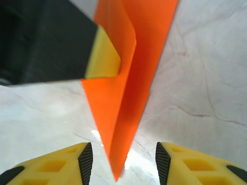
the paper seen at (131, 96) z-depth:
14.8 centimetres.
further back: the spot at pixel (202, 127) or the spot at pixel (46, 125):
The spot at pixel (46, 125).
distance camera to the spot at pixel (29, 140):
21.8 centimetres.
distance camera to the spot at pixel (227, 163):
6.3 centimetres.
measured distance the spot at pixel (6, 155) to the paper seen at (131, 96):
23.5 centimetres.
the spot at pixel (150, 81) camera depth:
14.3 centimetres.
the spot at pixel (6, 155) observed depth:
24.0 centimetres.
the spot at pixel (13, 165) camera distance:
23.1 centimetres.
